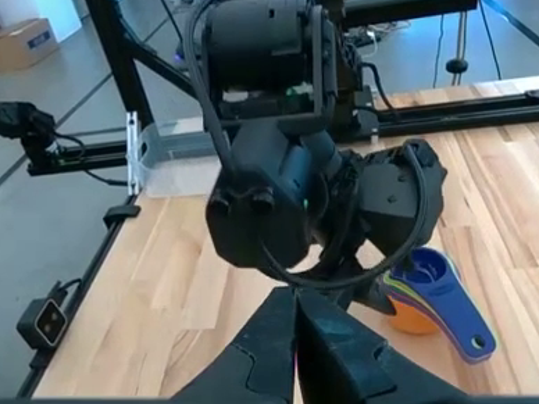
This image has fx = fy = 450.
end effector approach distance the blue handle at (448,307)	26cm.
sideways offset of the blue handle at (448,307) from fingertips	16cm right.
up-down alignment to the blue handle at (448,307), tool frame	15cm down.
